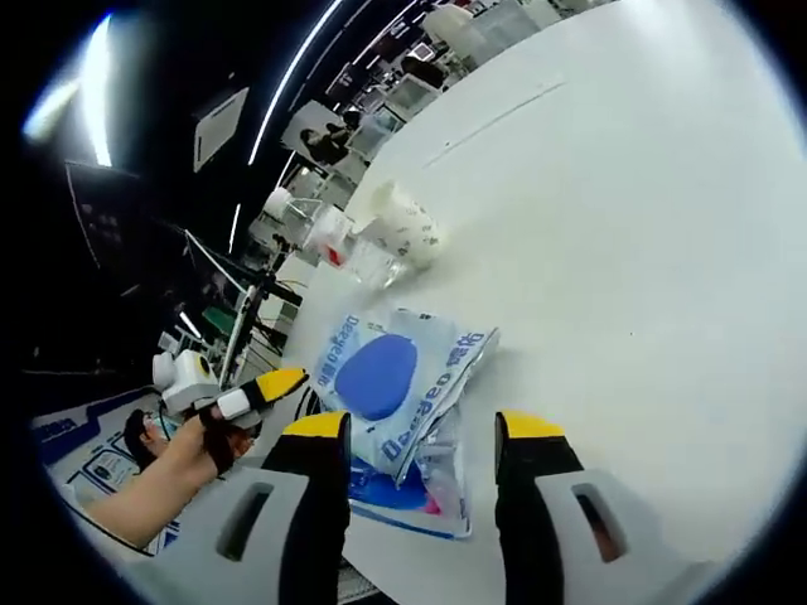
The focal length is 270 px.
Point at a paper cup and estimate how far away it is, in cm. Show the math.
Pixel: (401, 227)
Edge pixels: (382, 248), (421, 208)
Apparent span = √((421 − 382)² + (248 − 208)²) = 56 px
Actual span ≈ 5.2 cm
Distance from the camera = focal length × actual span ÷ apparent span = 270 × 5.2 ÷ 56 = 25.1 cm
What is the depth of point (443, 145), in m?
0.44
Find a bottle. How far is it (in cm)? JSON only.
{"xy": [315, 226], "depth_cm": 25.9}
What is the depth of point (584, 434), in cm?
9.7
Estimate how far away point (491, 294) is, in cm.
19.2
